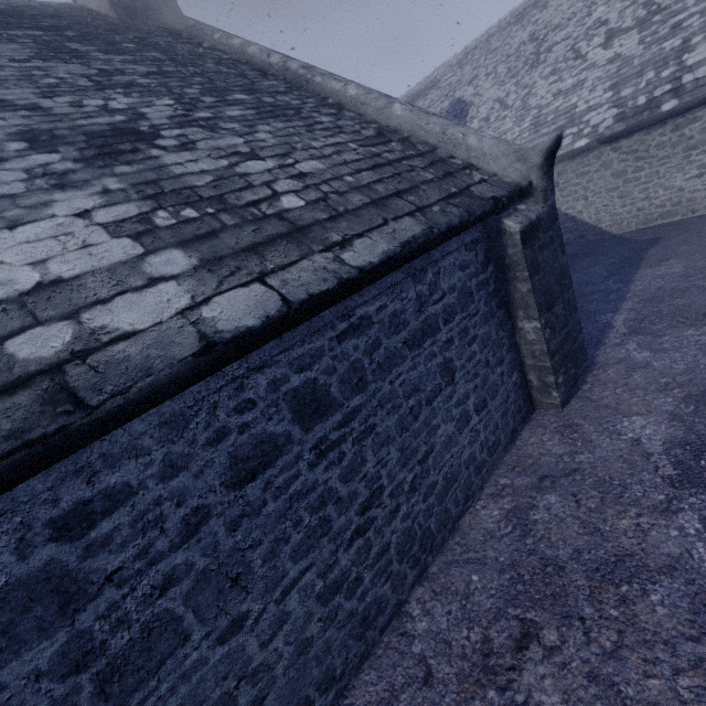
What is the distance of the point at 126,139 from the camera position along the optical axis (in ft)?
11.5

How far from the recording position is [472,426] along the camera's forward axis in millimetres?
3971

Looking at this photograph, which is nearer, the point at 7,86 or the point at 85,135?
the point at 85,135

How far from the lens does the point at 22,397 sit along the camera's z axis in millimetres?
1625

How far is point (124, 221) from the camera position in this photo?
2.64m

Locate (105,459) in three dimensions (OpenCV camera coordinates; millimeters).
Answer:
(-1285, 552, 1831)

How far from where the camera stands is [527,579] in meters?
3.00

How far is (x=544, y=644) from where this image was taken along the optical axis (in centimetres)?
256

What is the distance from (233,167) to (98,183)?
1.17 meters

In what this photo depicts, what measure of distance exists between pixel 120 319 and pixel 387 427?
2.15m

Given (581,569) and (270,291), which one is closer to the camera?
(270,291)

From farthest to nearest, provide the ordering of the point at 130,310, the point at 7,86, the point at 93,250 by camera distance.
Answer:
the point at 7,86 → the point at 93,250 → the point at 130,310

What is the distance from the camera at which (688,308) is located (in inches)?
228

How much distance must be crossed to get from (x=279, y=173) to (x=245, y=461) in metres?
2.82

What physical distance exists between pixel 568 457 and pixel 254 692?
3.67m

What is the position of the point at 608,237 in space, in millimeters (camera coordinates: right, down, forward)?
(8144, -3676, 11258)

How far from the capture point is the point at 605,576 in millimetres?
2801

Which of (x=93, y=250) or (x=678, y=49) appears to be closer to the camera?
(x=93, y=250)

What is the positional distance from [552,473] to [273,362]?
3351 millimetres

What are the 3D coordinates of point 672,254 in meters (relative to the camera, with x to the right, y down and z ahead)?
(7.31, -2.26, 8.08)

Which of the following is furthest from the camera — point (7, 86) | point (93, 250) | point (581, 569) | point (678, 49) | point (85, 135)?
point (678, 49)

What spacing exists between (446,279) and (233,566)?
10.2 ft

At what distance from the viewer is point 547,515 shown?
346cm
